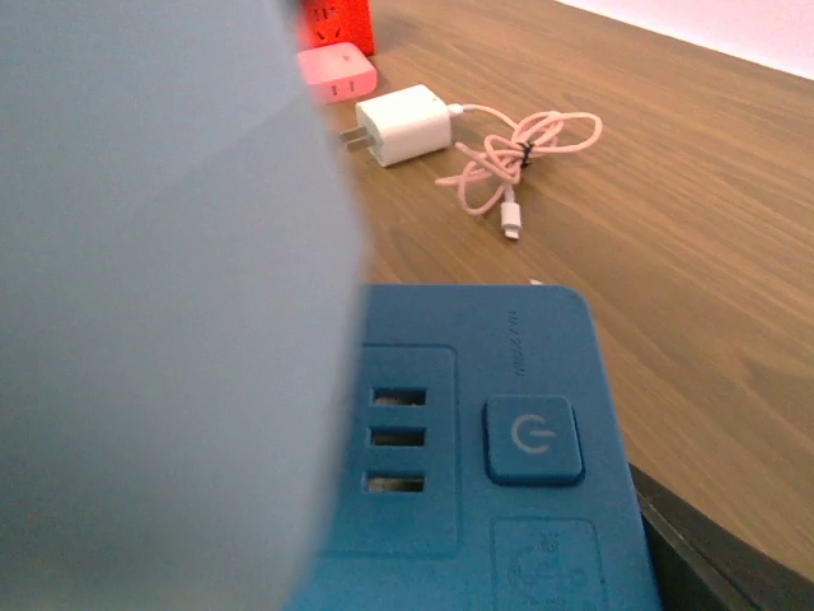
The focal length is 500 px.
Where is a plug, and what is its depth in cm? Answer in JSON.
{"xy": [405, 124], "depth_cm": 27.1}
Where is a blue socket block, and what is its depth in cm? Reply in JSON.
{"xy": [487, 497], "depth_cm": 6.4}
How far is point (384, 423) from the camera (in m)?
0.070
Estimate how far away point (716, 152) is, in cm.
27.0
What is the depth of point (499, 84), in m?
0.348
